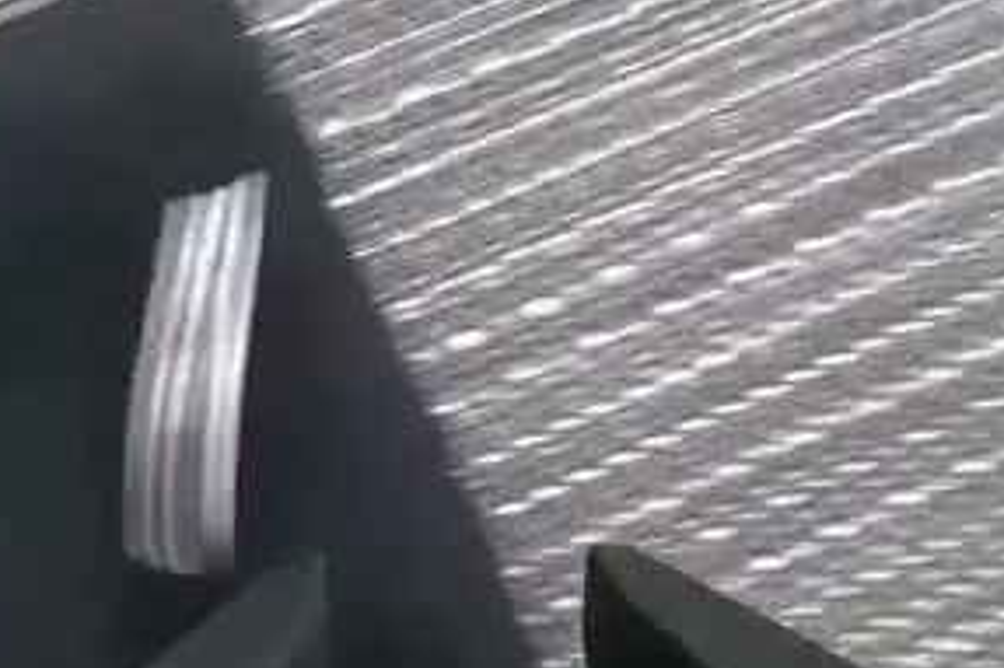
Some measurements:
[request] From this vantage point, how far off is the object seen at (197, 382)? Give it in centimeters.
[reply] It's about 12.8 cm away.
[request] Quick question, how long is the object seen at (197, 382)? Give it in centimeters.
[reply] I'd say 4.3 cm.
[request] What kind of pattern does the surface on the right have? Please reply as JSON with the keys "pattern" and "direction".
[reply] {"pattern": "broken streaks and dashes", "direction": "diagonal, rising to the right"}
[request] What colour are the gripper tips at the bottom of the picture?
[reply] Dark grey to black
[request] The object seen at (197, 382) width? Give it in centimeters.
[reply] About 1.2 cm.
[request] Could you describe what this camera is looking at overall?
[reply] A dark, smooth surface fills the left side, with a shiny, slightly curved strip-like object on it. To the right is a grey surface covered in pale diagonal streaks and dashes. Two dark gripper tips poke in from the bottom edge.
